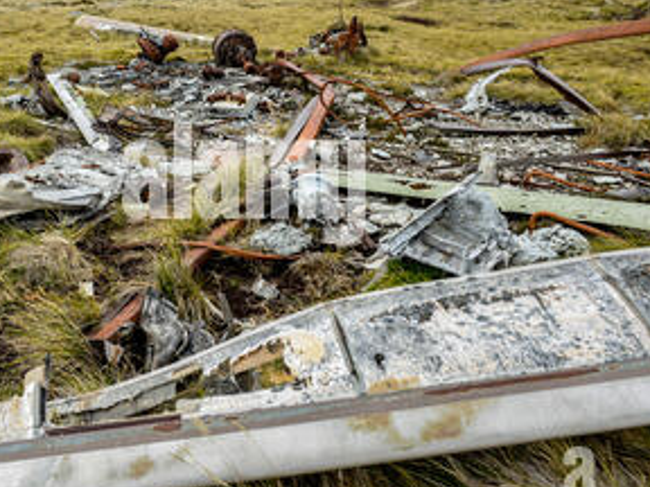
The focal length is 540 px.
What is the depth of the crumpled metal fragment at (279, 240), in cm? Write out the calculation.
Endpoints: (249, 235), (311, 244)
Real size ≈ 38.3 cm
Apparent size = √((311 − 249)² + (244 − 235)²) = 63 px
Distance = focal length × real size / apparent size = 540 × 38.3 / 63 = 328.3 cm
